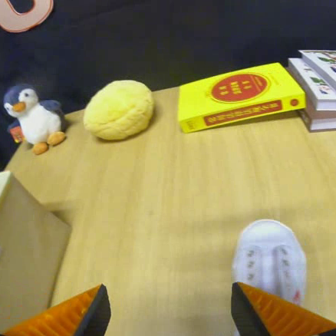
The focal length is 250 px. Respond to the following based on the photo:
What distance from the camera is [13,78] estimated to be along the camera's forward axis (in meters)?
0.808

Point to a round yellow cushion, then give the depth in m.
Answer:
[119, 109], 0.520 m

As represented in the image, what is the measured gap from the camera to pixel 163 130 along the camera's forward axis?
566mm

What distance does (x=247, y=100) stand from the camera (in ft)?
1.542

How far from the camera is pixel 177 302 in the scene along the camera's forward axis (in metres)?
0.288

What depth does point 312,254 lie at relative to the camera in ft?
0.931

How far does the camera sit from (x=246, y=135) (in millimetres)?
484

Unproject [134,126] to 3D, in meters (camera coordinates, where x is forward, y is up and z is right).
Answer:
(0.549, 0.105, -0.075)

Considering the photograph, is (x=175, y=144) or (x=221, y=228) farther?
(x=175, y=144)

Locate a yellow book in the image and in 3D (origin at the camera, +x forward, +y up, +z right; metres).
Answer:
(239, 97), at (0.491, 0.171, 0.148)

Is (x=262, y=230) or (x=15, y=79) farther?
(x=15, y=79)

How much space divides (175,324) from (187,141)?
388mm

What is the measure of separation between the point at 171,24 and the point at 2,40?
63.0 cm

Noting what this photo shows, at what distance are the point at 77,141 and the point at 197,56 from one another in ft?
1.447

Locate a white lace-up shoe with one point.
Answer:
[270,260]

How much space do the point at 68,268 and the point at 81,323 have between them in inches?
12.76

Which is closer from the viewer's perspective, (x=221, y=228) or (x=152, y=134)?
(x=221, y=228)

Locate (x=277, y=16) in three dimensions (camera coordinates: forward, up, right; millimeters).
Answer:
(519, 482, 294)

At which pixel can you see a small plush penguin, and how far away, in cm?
(35, 119), 61.6 cm

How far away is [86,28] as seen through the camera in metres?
0.639

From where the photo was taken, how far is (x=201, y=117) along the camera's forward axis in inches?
19.83
